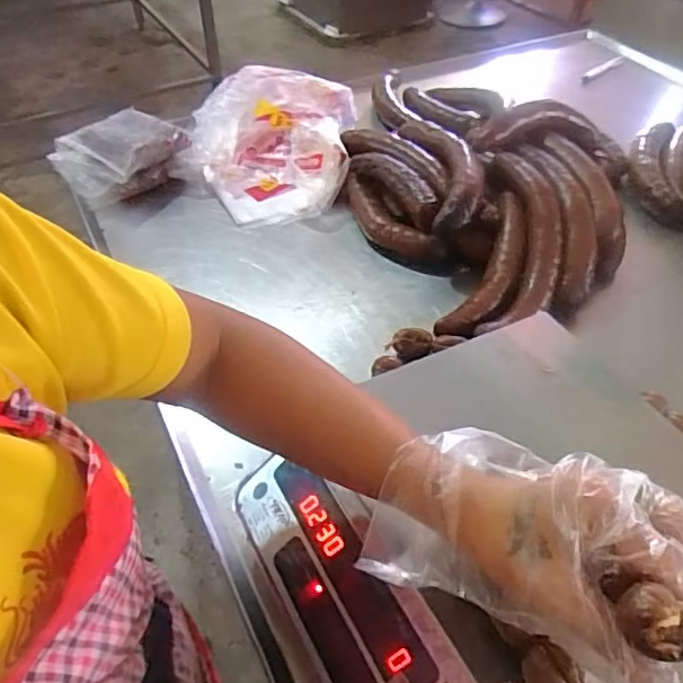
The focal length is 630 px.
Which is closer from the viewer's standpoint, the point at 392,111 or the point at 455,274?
the point at 455,274

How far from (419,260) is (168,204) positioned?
1.224ft

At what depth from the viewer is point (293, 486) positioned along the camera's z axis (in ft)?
1.608

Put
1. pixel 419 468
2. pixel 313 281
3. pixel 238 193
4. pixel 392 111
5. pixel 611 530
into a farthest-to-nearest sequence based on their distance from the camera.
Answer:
1. pixel 392 111
2. pixel 238 193
3. pixel 313 281
4. pixel 419 468
5. pixel 611 530

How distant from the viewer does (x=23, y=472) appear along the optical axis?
248mm

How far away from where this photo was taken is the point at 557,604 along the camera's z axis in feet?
0.950

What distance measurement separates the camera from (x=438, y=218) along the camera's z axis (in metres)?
0.748

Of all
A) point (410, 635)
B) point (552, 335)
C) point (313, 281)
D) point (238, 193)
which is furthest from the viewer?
point (238, 193)

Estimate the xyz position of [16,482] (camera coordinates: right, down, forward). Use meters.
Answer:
(-0.126, 0.055, 0.245)

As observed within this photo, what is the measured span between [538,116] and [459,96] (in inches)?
8.76

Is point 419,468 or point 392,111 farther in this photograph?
point 392,111

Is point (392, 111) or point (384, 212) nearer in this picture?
point (384, 212)

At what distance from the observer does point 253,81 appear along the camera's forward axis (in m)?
0.961

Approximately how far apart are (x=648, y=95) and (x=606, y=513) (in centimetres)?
113.2

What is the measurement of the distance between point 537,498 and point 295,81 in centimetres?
83.7

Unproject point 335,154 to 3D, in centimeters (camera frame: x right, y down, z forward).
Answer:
(-0.9, -26.1, 88.4)

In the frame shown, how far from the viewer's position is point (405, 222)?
2.670 ft

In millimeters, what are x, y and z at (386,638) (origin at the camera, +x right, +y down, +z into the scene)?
(29, 195, 413)

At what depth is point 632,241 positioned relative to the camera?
86.2 centimetres

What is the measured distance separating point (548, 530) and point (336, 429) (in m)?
0.132

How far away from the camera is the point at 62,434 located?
269 mm

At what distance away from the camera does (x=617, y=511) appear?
0.294 meters

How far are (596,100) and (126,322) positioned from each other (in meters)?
1.156
